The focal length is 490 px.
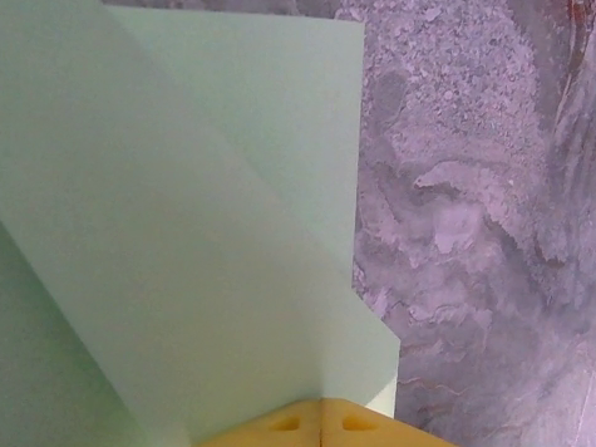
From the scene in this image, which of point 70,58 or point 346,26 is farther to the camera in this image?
point 346,26

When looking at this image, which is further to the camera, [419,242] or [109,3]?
[419,242]

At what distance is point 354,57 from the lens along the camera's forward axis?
98 mm

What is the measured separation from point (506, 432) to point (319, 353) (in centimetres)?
15.6

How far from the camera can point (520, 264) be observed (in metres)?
0.177

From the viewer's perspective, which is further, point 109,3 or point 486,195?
point 486,195

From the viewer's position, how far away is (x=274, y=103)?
0.274 feet

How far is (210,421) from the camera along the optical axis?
8.2 cm

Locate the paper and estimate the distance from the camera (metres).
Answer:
(153, 254), 0.069 metres

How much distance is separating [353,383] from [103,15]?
78mm

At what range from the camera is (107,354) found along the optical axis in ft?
0.234

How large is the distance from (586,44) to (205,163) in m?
0.166

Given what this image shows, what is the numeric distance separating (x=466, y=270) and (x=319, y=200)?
0.077 metres

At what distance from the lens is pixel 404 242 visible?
12.7 centimetres

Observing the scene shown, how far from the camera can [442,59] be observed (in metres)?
0.122

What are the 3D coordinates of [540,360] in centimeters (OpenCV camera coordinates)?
(10.7, 6.1, 21.2)

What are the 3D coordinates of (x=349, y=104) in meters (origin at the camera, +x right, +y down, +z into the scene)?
(0.010, -0.023, 0.097)

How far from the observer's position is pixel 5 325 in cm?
6.5
